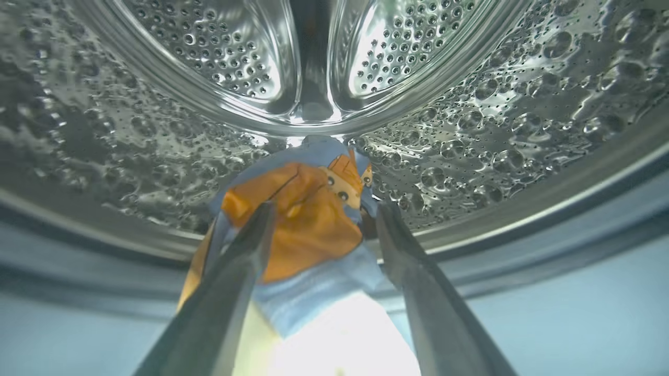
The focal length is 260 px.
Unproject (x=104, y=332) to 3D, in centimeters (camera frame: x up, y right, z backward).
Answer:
(-7.5, -11.3, -12.1)

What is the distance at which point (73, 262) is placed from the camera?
12.6cm

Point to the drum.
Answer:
[470,130]

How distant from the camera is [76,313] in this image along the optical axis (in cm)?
11.7

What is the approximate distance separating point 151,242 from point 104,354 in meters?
0.062

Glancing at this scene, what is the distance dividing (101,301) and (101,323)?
1.1 centimetres

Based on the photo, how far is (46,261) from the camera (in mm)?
117

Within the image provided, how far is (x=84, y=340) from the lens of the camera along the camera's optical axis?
114 millimetres

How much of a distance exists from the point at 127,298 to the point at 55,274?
35 mm

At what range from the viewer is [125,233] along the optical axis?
0.497 ft

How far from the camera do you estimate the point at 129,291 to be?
0.138 metres

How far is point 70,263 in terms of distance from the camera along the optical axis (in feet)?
0.410

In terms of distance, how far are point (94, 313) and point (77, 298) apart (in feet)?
0.035

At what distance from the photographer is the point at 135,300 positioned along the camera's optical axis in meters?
0.137

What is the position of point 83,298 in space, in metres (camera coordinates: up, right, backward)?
(-0.059, -0.125, -0.122)
